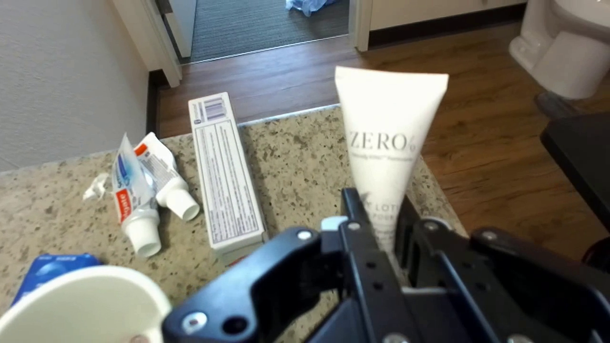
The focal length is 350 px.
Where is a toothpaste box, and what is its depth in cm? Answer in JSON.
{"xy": [228, 176], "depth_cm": 24.4}
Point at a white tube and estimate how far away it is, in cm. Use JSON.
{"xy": [390, 128], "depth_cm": 14.0}
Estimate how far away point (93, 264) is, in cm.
22.7
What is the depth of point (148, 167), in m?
0.277
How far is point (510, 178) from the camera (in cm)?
131.3
